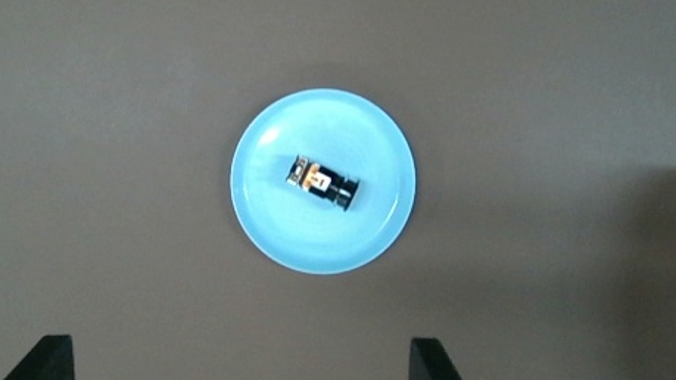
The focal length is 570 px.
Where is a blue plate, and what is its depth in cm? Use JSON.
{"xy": [329, 125], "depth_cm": 58.8}
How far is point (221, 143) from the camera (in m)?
0.602
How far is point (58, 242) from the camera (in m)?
0.611
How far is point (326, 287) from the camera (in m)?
0.595
